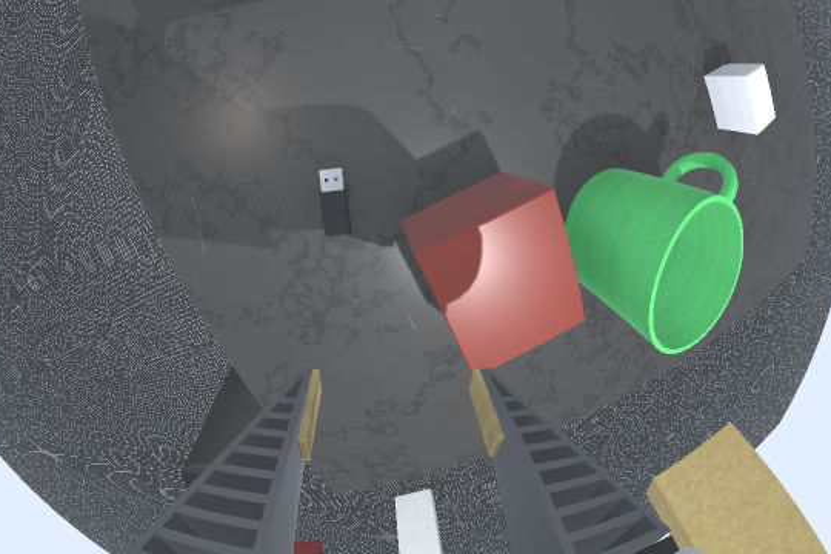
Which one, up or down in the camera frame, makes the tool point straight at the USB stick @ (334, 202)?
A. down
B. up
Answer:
B
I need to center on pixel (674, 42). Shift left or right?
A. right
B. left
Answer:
A
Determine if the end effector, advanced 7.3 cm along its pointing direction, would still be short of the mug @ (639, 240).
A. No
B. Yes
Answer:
A
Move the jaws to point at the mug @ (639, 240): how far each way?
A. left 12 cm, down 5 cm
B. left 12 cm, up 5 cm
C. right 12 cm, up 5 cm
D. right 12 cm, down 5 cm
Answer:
C
